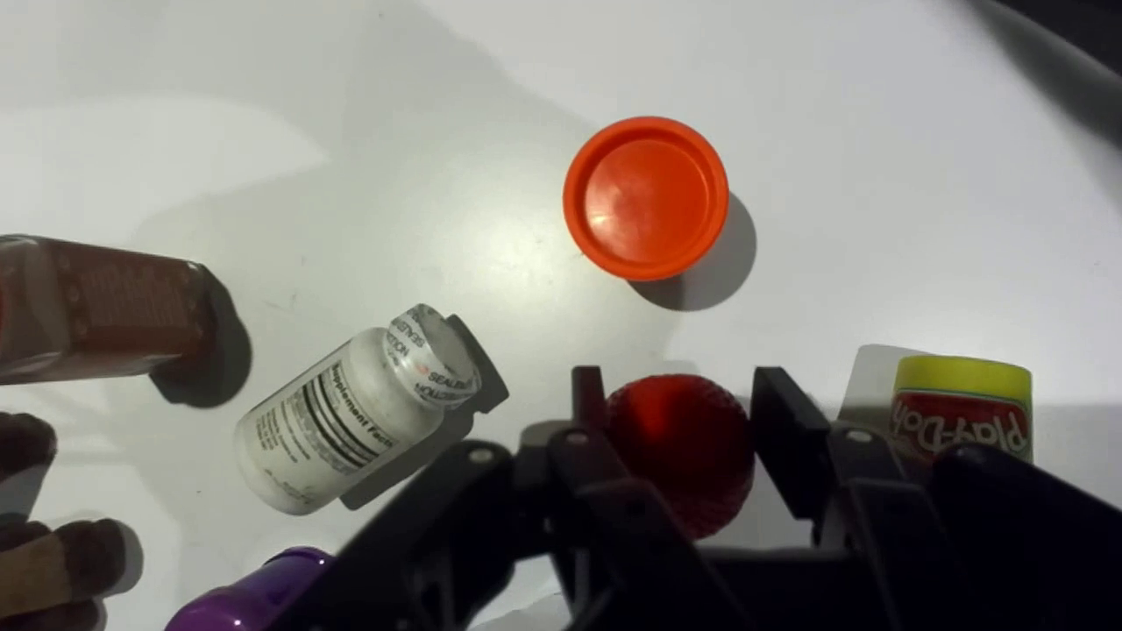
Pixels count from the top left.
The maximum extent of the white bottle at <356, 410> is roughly 8.8cm.
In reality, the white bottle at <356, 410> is 4.2cm wide.
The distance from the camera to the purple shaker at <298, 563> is 25.6cm.
